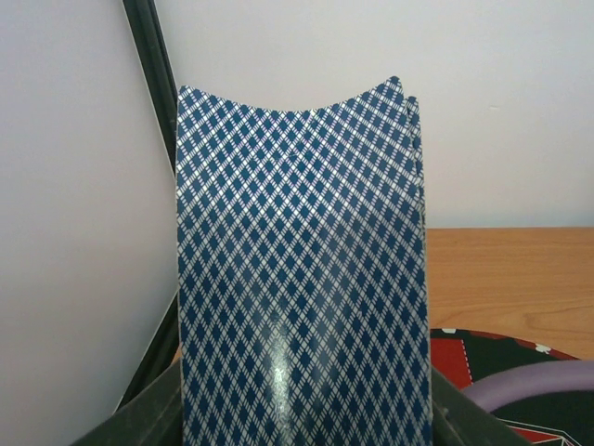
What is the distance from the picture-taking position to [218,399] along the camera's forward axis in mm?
66

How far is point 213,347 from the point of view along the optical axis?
0.222ft

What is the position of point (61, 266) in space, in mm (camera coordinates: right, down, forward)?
(-230, 42, 357)

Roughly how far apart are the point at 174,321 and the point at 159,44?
0.388 metres

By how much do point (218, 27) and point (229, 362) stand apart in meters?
0.514

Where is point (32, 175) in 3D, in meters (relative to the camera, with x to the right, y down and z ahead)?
(-0.235, -0.044, 0.322)

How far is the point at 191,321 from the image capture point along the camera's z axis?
0.068 m

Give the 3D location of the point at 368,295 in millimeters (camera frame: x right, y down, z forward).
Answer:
(14, 13, 68)

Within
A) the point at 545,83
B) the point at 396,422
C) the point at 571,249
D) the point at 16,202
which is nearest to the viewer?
the point at 396,422

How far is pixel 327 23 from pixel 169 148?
0.294 metres

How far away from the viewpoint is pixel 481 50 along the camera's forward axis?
46.4 centimetres

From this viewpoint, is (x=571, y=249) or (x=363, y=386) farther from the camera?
(x=571, y=249)

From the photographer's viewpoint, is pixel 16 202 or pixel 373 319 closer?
pixel 373 319

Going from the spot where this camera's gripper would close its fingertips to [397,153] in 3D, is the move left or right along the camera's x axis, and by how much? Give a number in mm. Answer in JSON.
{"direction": "right", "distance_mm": 19}

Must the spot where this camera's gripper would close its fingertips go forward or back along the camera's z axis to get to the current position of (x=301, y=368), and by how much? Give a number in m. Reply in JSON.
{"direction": "back", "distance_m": 0.028}

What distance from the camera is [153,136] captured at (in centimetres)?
53.0

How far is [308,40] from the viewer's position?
0.480m

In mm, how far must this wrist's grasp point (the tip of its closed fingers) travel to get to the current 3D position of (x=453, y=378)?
349

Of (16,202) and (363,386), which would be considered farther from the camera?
(16,202)

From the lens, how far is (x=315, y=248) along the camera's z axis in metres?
0.071

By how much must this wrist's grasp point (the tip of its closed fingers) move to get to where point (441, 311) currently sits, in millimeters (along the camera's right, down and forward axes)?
(184, 75, 359)

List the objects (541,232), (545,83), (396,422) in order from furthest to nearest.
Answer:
(541,232), (545,83), (396,422)

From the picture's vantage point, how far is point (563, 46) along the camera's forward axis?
0.451 meters

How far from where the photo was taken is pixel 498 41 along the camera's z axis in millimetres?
455

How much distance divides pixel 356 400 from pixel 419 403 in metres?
0.011

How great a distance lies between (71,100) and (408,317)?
0.416 meters

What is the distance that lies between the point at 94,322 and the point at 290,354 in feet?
1.352
